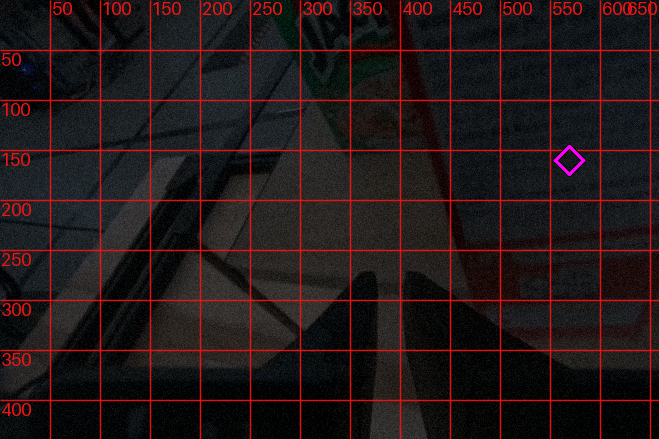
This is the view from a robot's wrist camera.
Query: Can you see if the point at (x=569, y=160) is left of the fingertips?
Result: nope
